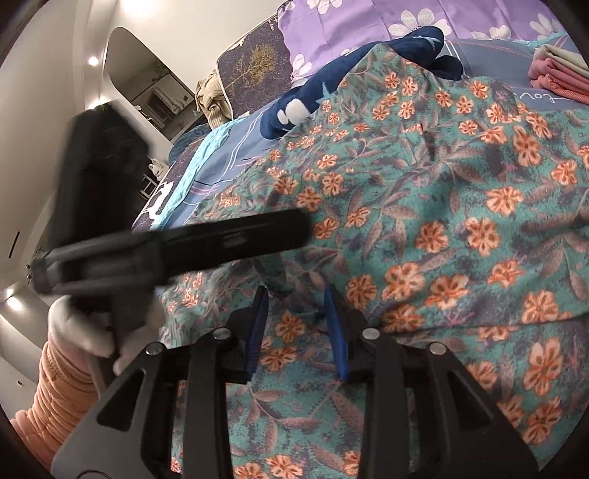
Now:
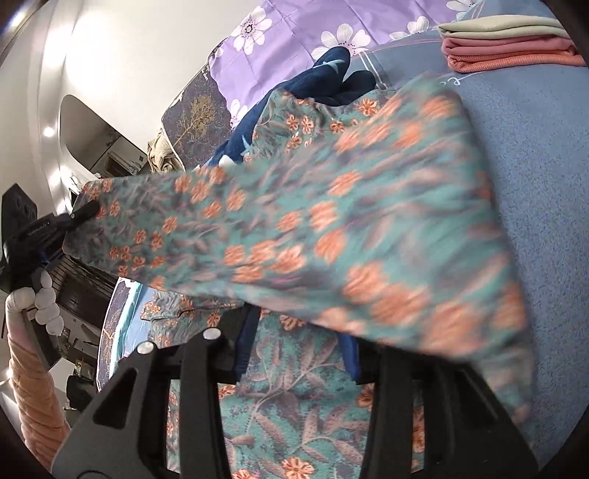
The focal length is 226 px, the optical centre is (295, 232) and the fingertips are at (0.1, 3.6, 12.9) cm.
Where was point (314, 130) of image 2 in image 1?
[418, 94]
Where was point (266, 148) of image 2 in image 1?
[352, 99]
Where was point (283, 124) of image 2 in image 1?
[381, 79]
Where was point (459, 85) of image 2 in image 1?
[556, 104]
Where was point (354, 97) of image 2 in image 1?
[451, 77]
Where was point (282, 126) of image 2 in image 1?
[379, 81]
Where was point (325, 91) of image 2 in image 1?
[423, 62]
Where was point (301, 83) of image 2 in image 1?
[405, 46]
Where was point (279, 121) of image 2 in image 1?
[377, 76]
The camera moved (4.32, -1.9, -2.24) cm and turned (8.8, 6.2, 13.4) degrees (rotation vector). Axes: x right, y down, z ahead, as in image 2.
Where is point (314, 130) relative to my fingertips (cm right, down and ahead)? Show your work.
Match in image 1: (418, 94)
Lens distortion: too large to triangulate
Estimated depth ~ 19.4 cm
Right of the camera ~ 1.8 cm
Down from the camera ~ -9.5 cm
From the fingertips = (right, down, depth) - fingertips = (1.8, -9.5, 19.4) - (0.1, 3.6, 12.9) = (1.7, -13.1, 6.5) cm
Is that point where the fingertips would close? no
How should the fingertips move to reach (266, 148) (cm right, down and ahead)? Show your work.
Match in image 1: (352, 99)
Lens distortion: too large to triangulate
Estimated depth ~ 26.1 cm
Right of the camera ~ -3.5 cm
Down from the camera ~ -10.3 cm
From the fingertips = (right, down, depth) - fingertips = (-3.5, -10.3, 26.1) - (0.1, 3.6, 12.9) = (-3.6, -13.9, 13.2) cm
Is that point where the fingertips would close? no
